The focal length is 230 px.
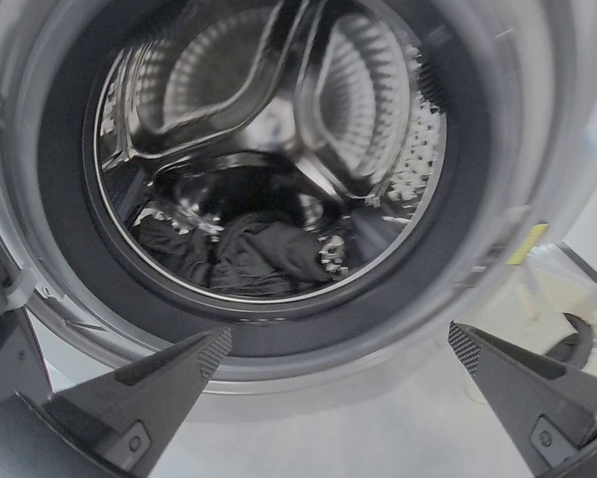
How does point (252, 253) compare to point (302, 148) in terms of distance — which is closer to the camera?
point (252, 253)

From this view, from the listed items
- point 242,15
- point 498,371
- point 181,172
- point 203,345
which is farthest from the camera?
point 181,172

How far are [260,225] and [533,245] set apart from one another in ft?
1.105

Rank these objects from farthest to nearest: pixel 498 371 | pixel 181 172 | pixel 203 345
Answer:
pixel 181 172 → pixel 203 345 → pixel 498 371

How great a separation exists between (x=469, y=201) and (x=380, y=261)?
0.129 metres

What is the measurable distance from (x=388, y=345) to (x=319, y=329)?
0.288 feet

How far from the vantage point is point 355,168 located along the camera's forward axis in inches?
15.96

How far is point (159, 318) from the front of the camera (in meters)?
0.197

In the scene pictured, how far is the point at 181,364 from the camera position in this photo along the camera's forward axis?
0.073 meters

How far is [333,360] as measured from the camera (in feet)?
0.812

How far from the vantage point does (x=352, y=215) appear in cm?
44.6

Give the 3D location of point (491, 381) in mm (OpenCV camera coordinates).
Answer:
(65, 54, 59)

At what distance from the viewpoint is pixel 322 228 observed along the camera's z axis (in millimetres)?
503

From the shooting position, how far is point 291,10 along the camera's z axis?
0.781ft

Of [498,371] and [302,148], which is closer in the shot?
[498,371]

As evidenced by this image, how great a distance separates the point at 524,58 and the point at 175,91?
0.425m

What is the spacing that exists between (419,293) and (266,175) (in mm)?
328

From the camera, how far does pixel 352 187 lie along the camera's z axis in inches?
17.23

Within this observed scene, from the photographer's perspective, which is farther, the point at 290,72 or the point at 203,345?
the point at 290,72

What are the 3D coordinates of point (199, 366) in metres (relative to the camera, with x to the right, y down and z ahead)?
(-0.039, 0.050, 0.083)

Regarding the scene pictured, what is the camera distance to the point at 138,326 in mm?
170

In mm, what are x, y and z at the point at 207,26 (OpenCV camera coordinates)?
(-150, -308, 253)

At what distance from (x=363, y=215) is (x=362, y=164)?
0.317 feet
